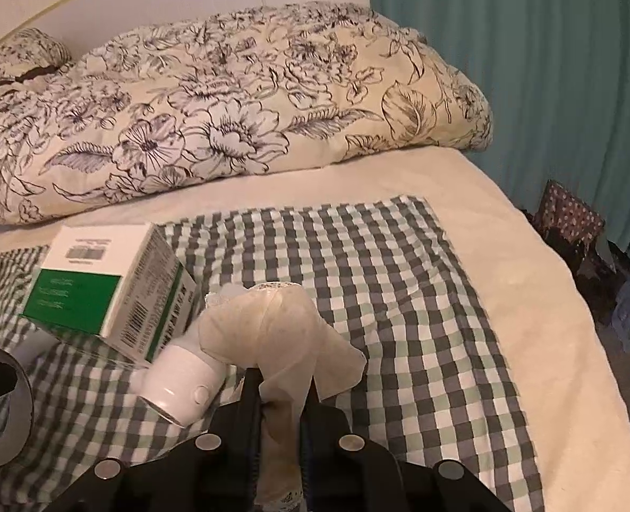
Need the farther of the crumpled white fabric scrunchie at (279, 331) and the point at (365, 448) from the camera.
I'd go with the crumpled white fabric scrunchie at (279, 331).
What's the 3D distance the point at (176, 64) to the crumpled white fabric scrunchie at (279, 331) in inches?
roughly 23.6 in
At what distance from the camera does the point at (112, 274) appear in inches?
6.3 in from the camera.
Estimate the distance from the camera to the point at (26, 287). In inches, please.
That's 11.1 in.
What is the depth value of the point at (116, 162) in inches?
14.7 in or so.
